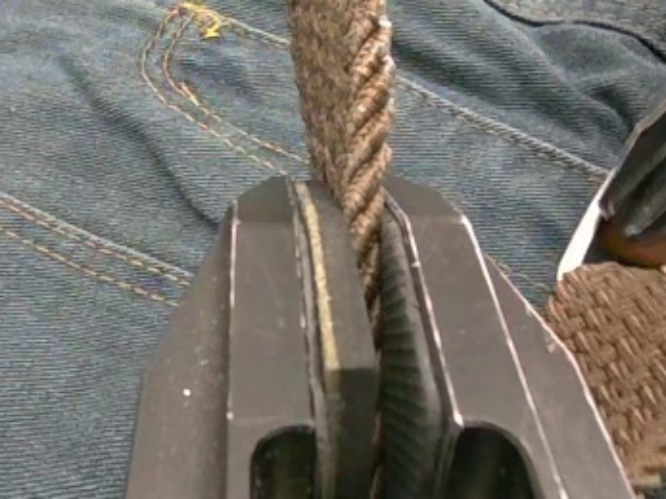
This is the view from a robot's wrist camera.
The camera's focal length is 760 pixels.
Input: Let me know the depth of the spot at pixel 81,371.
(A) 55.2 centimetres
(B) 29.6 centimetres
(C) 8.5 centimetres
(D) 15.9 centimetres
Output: (D)
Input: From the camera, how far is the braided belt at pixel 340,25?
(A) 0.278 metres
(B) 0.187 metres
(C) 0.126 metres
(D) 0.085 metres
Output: (D)
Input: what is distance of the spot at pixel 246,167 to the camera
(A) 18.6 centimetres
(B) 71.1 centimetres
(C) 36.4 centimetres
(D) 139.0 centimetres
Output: (A)
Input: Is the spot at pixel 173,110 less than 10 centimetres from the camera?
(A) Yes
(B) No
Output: (B)
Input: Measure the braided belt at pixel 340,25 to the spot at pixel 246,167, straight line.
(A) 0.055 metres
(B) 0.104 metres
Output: (B)
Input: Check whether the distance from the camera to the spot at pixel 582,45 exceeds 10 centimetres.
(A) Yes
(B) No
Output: (A)
